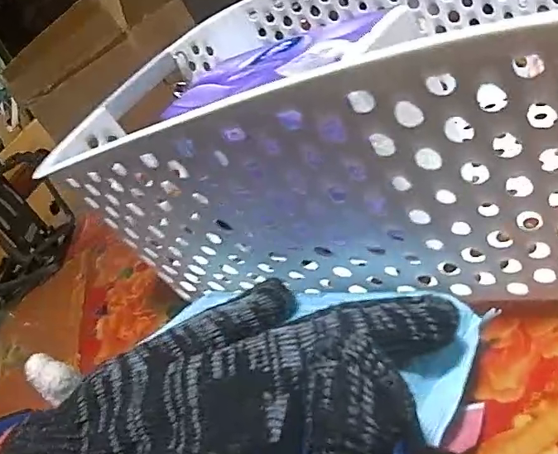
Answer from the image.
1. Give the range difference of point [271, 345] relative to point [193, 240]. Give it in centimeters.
-6.5
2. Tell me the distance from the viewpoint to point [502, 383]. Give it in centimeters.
16.9
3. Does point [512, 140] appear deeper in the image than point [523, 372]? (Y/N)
N
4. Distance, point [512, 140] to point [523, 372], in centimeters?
9.3
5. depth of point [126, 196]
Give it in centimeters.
22.2
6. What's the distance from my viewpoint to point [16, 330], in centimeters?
44.1
